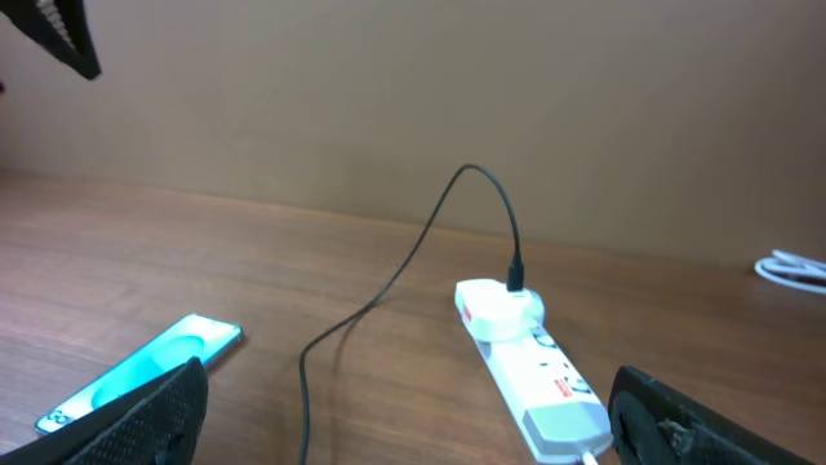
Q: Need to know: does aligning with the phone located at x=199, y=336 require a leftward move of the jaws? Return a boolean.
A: True
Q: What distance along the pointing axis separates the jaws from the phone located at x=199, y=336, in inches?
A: Approx. 9.3 inches.
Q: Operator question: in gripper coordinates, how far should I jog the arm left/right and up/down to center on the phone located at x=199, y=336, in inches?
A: Left 7.7 inches, then down 6.9 inches.
